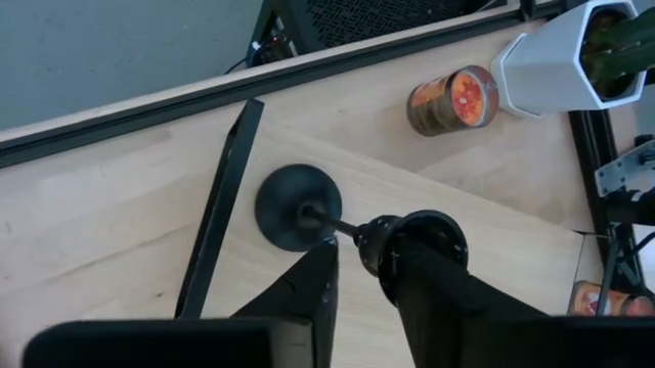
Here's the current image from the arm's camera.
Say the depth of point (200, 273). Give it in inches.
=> About 8.3 inches.
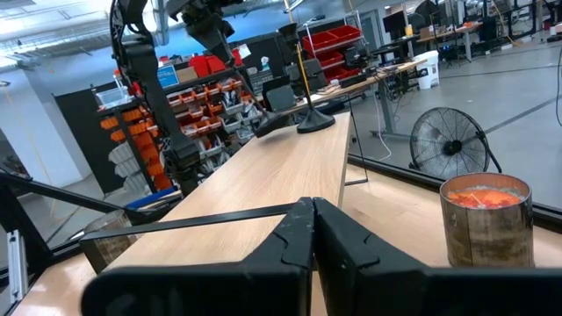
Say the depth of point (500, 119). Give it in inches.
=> About 110.3 inches.
